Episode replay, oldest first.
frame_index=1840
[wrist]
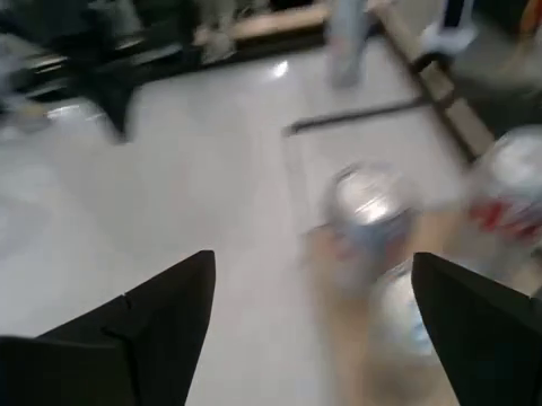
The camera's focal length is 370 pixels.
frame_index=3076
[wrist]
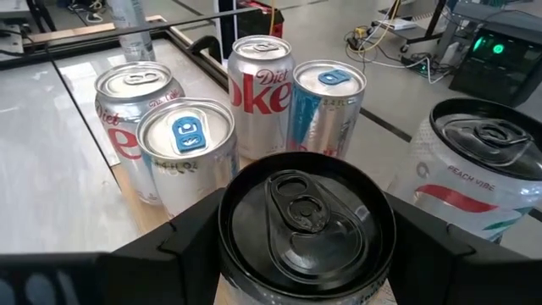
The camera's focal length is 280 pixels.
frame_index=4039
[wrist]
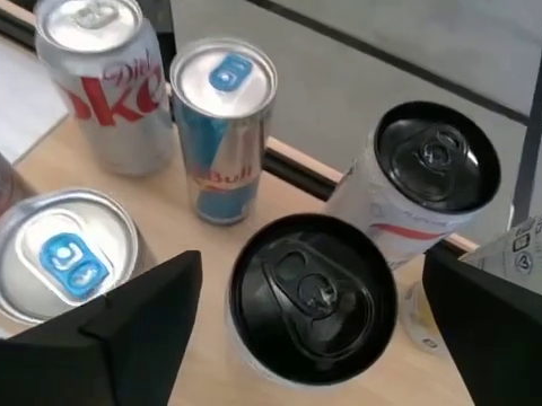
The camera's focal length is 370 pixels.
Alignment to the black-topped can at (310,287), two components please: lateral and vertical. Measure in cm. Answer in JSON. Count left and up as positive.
{"left_cm": 0.1, "up_cm": -1.2}

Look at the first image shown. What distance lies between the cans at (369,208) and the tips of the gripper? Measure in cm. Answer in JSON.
{"result_cm": 14.4}

